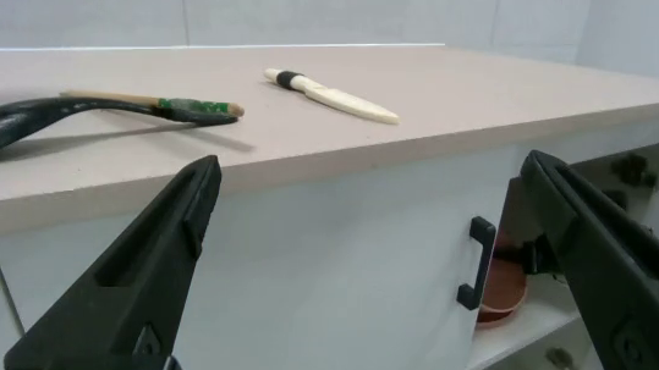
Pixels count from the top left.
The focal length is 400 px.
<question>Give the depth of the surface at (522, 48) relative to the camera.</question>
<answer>119.9 centimeters</answer>
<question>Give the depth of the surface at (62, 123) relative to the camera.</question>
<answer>27.5 centimeters</answer>
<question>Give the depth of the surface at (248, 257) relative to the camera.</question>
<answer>26.2 centimeters</answer>
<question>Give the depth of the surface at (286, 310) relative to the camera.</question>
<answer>29.4 centimeters</answer>
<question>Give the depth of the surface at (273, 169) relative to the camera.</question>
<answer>23.8 centimeters</answer>
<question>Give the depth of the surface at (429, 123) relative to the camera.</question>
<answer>31.9 centimeters</answer>
